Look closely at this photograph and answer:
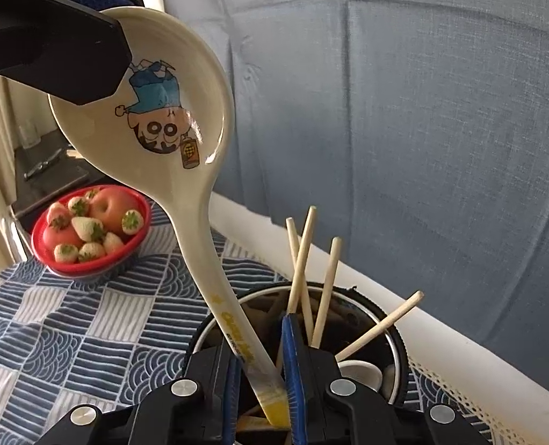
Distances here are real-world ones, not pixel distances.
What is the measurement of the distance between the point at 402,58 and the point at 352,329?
217 mm

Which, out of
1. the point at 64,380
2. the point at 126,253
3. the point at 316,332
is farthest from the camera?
the point at 126,253

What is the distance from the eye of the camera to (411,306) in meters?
0.141

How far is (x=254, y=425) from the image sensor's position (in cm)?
11.7

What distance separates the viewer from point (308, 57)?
0.312m

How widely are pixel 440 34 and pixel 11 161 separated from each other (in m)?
1.135

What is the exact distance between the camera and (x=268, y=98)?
0.386 m

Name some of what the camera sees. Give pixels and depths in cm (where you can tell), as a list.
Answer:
- cream ceramic spoon [171, 117]
- grey-blue fabric backdrop [445, 101]: 22.8 cm
- blue patterned cloth [53, 358]: 30.4 cm

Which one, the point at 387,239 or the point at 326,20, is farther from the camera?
the point at 387,239

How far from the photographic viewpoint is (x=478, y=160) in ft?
0.746

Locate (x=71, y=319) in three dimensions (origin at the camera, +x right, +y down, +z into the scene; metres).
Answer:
(-0.259, 0.122, 0.353)

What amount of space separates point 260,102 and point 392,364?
34.7cm

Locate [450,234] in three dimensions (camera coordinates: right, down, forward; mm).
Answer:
(164, 9, 278)

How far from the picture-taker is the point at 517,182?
0.207 meters

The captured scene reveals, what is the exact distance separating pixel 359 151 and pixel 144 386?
0.322 metres

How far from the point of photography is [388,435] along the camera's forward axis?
58 mm

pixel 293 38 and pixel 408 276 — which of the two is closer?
pixel 293 38

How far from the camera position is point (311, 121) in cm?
35.2
